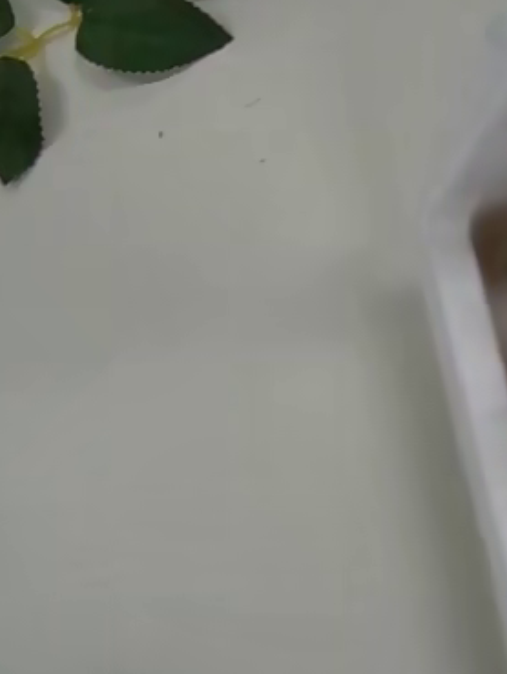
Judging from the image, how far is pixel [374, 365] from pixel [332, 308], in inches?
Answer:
0.9 inches.
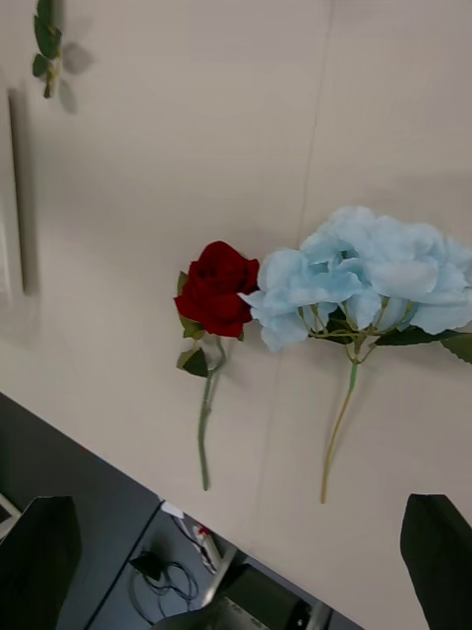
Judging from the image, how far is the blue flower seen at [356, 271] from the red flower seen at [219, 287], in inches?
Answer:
4.8 inches.
